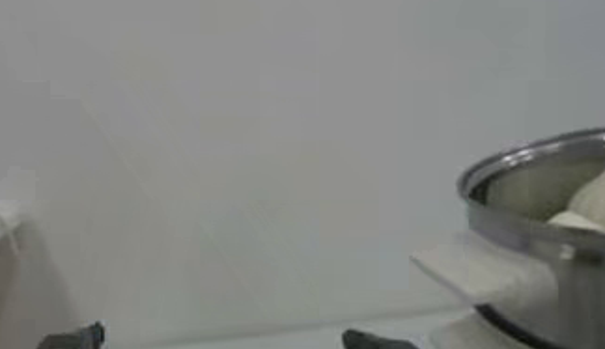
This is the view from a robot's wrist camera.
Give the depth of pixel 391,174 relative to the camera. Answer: 71.6 cm.
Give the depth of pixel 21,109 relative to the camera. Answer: 69.3 cm.
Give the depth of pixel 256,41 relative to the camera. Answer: 68.7 cm.
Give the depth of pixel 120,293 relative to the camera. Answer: 73.7 cm.
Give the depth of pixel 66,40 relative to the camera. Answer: 68.0 cm.
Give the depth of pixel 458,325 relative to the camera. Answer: 42.4 cm.
